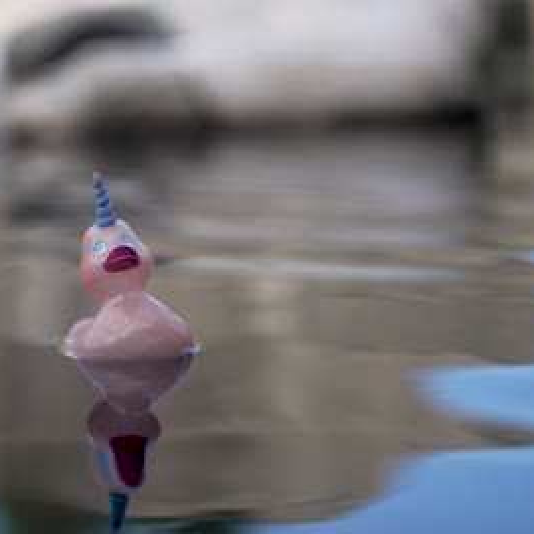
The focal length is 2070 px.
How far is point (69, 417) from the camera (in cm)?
78.0
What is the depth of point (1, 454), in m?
0.739
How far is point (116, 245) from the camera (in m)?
0.866
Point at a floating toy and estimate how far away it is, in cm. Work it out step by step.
Position in the image: (122, 296)
Edge pixels: (94, 172), (138, 359)
Size in pixels = sqrt((138 - 94)^2 + (359 - 172)^2) = 192 px
True size: about 8.0 cm
Distance from the camera = focal length * true size / size in pixels = 2070 * 8.0 / 192 = 86.2 cm
